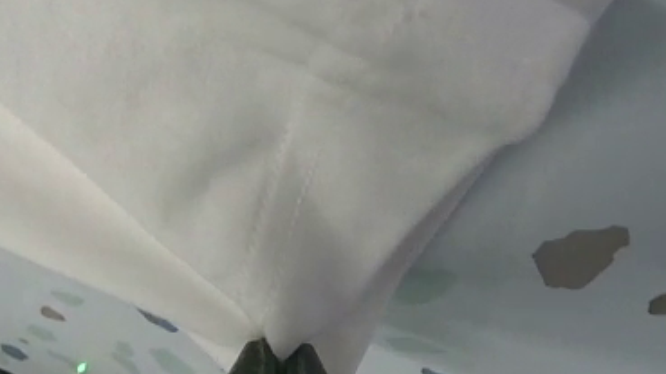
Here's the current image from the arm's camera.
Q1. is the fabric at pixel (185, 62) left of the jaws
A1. yes

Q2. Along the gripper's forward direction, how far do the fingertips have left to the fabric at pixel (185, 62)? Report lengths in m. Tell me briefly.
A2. Something like 0.024 m.

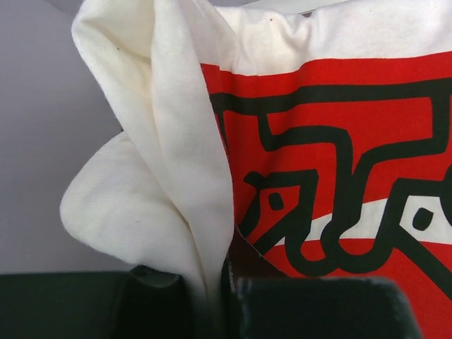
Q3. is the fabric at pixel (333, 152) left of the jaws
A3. no

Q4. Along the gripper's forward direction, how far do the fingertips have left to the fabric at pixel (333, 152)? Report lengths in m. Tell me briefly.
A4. Something like 0.018 m.

